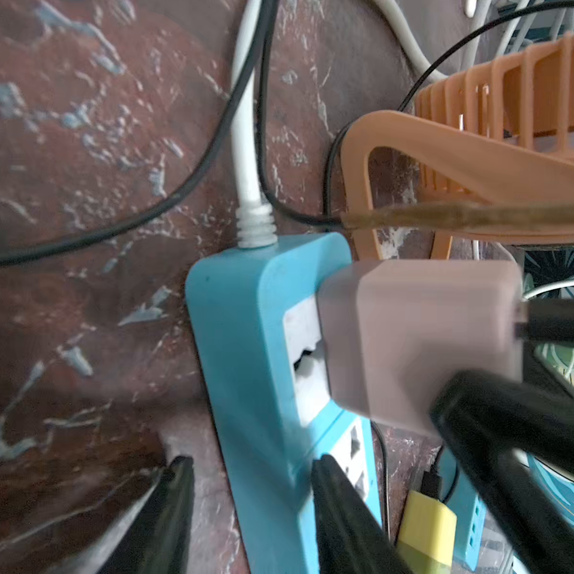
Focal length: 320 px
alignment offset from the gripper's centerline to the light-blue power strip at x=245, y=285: Left: 0.2cm, then up: 5.1cm.
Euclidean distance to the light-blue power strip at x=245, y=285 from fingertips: 5.2cm.
